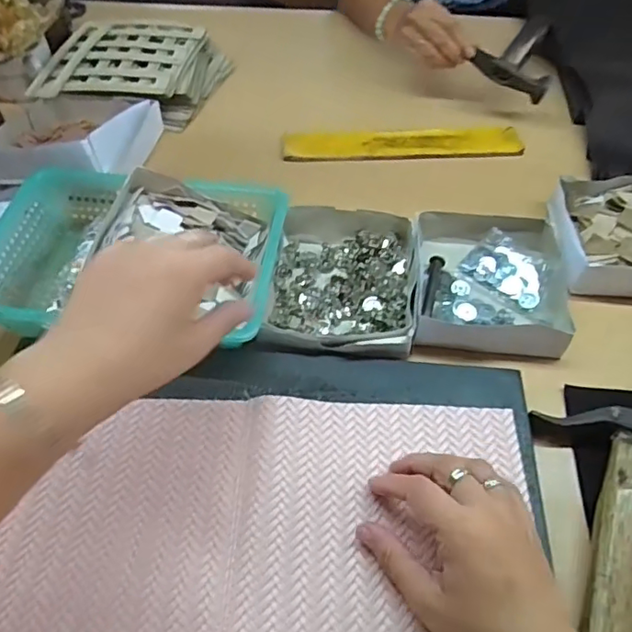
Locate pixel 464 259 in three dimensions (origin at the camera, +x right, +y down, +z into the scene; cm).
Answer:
(14.1, -5.4, 53.2)

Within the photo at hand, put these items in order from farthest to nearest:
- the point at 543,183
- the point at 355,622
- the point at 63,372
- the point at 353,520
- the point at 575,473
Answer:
the point at 543,183 → the point at 575,473 → the point at 353,520 → the point at 355,622 → the point at 63,372

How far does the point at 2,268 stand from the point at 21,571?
25.5cm

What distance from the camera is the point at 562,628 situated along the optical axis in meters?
0.29

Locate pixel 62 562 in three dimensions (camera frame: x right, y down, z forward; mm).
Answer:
(-161, 156, 354)

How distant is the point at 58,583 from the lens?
34.6cm

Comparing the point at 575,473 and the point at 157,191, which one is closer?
the point at 575,473

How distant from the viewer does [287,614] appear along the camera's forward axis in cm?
33.7

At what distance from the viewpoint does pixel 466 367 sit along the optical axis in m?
0.46

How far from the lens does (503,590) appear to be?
30.2cm

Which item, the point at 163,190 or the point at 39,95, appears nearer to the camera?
the point at 163,190

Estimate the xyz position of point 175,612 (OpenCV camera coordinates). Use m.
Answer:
(-0.084, 0.178, 0.335)

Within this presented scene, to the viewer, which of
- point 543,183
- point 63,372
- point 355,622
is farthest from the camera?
point 543,183

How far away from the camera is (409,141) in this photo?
64.5cm

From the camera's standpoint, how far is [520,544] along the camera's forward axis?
1.051 feet

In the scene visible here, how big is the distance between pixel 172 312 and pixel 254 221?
234 millimetres

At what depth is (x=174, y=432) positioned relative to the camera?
408 millimetres

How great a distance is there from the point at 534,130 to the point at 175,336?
52.5 centimetres

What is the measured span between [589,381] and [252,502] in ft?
0.94

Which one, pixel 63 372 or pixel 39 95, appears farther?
pixel 39 95

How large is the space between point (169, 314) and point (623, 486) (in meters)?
0.32

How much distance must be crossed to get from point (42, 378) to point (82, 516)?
14.8 centimetres

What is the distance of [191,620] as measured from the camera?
1.091ft
